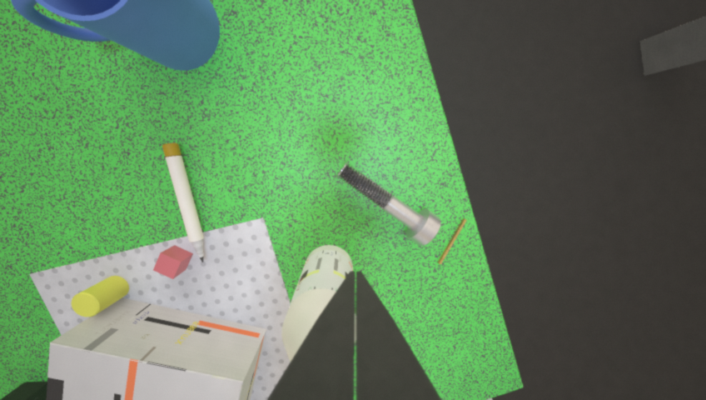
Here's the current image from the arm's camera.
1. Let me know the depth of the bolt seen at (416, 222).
approximately 26.5 cm
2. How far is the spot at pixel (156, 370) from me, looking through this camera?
approximately 23.6 cm
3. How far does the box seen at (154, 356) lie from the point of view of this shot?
approximately 24.2 cm
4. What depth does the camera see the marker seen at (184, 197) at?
approximately 26.7 cm
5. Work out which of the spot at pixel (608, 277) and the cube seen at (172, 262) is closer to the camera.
the cube seen at (172, 262)
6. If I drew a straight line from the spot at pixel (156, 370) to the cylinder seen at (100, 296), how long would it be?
approximately 10.4 cm
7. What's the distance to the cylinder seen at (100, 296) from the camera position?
approximately 26.4 cm
